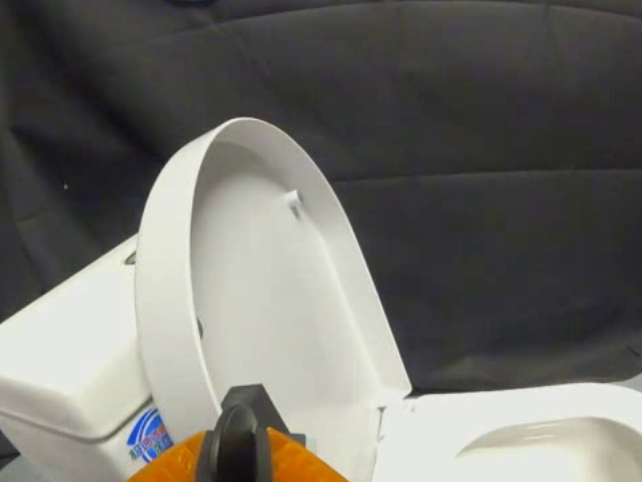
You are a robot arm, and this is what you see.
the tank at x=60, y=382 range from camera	14.6 cm
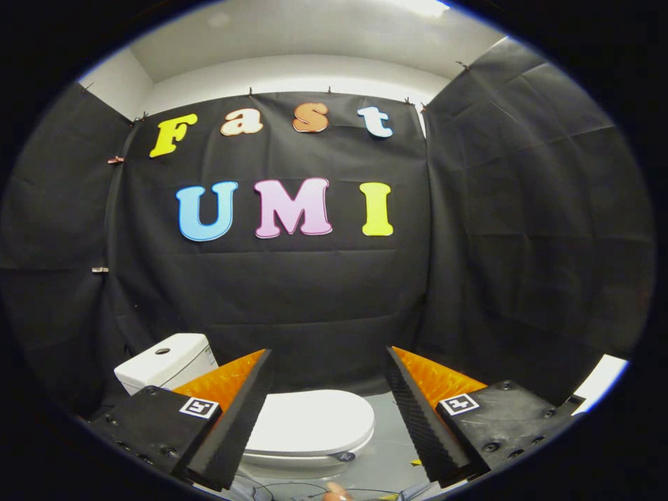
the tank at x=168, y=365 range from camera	34.0 cm
